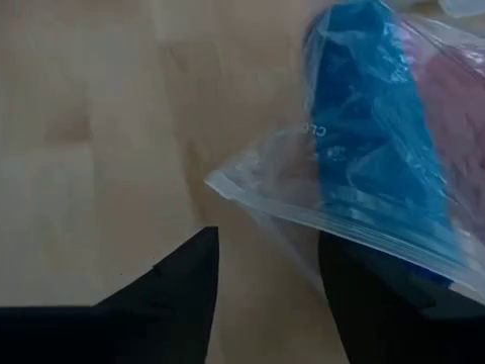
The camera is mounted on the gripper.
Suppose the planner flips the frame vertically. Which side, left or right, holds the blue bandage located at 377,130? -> right
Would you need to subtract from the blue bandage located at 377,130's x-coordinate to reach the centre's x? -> yes
